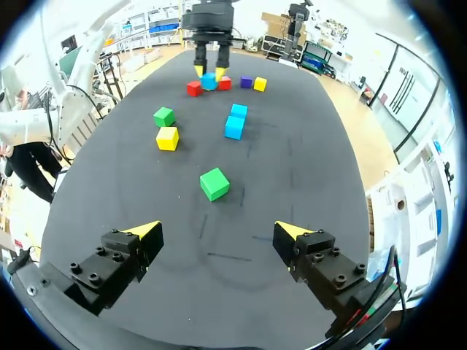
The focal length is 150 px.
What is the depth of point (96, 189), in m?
0.210
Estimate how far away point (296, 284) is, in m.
0.159
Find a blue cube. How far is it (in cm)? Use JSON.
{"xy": [234, 125], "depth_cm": 26.6}
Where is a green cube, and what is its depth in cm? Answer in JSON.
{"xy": [164, 117], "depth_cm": 26.7}
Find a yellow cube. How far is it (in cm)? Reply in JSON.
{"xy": [168, 136], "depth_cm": 24.1}
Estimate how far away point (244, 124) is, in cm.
31.2
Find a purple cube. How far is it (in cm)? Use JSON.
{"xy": [246, 80], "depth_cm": 37.8}
